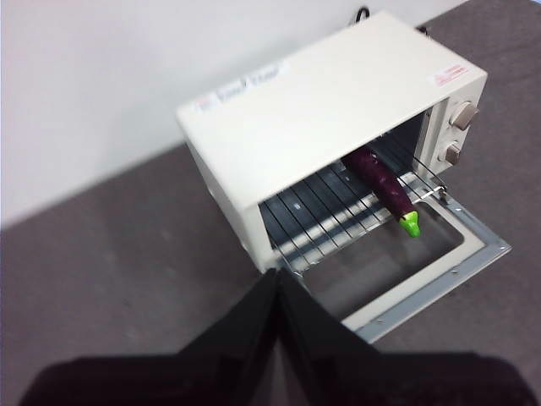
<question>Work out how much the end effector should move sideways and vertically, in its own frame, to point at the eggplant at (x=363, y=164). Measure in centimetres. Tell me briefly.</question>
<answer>Go 11.9 cm right and 6.4 cm down.</answer>
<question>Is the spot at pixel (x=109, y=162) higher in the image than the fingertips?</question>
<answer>Yes.</answer>
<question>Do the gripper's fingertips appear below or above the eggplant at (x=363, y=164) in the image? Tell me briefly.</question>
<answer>The gripper's fingertips appear below the eggplant at (x=363, y=164) in the image.</answer>
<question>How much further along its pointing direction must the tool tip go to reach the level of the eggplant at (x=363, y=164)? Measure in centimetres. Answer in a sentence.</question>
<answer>Only counting the approach direction, the eggplant at (x=363, y=164) is forward of the fingertip plane by 41.2 cm.</answer>
